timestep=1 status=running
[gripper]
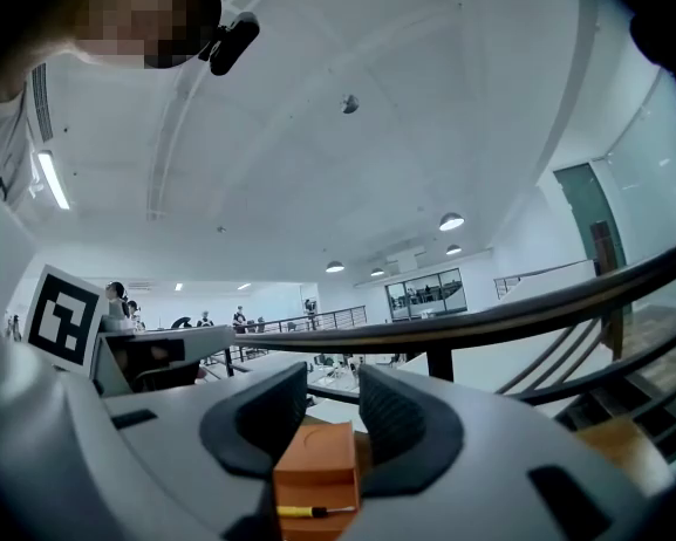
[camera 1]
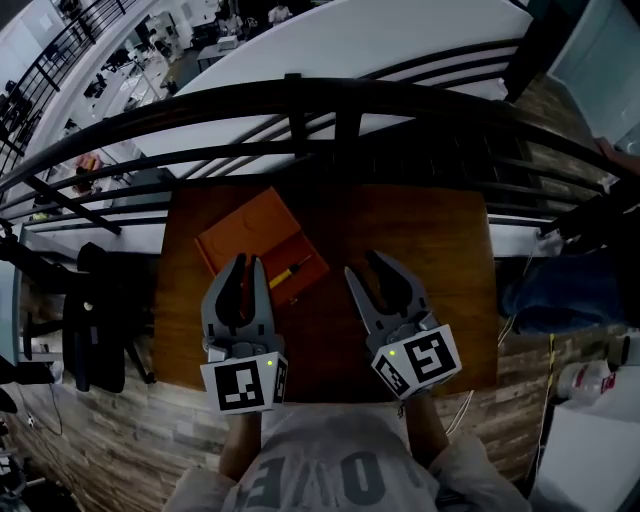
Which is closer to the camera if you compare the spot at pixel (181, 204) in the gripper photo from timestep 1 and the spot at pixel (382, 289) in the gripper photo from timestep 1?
The spot at pixel (181, 204) in the gripper photo from timestep 1

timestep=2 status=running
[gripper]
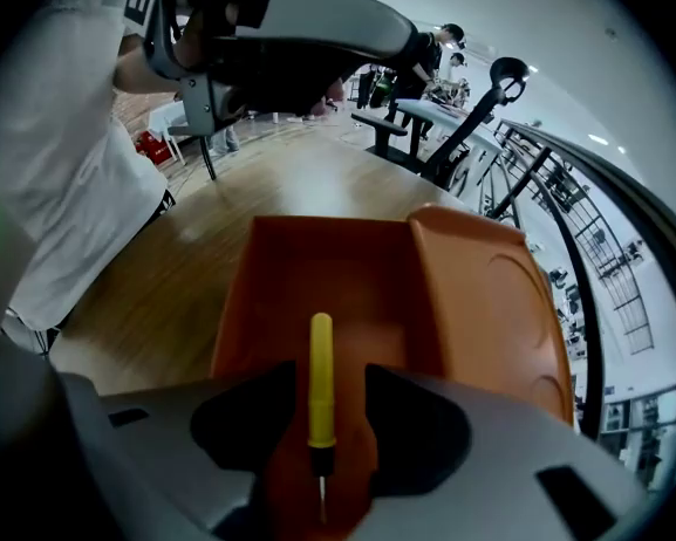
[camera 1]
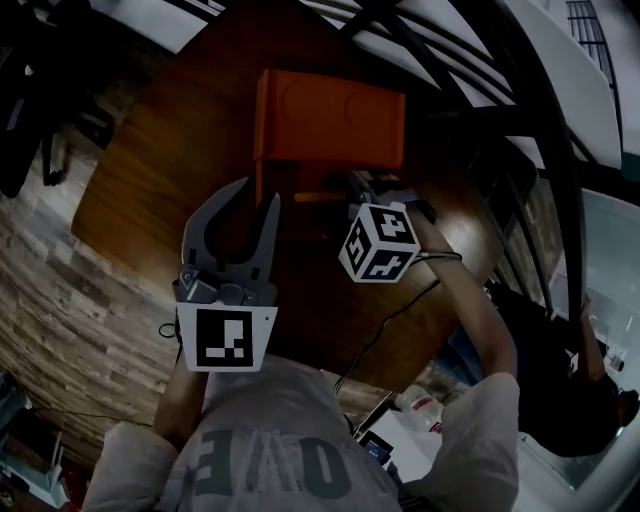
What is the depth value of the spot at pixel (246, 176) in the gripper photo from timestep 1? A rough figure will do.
~2.3 metres

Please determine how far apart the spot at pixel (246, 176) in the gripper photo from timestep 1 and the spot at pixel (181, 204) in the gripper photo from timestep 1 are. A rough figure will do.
~1.3 metres

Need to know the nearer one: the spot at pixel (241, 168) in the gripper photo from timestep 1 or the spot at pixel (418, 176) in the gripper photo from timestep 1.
The spot at pixel (241, 168) in the gripper photo from timestep 1

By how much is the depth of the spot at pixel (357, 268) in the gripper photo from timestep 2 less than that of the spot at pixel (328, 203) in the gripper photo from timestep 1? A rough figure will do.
3.1 metres

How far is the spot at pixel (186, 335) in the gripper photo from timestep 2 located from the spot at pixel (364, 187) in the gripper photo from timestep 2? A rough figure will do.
~0.3 metres

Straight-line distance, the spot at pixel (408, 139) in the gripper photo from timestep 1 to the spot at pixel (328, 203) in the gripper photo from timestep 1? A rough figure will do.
~1.7 metres

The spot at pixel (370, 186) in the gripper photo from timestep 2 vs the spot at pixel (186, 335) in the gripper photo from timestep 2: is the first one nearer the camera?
No

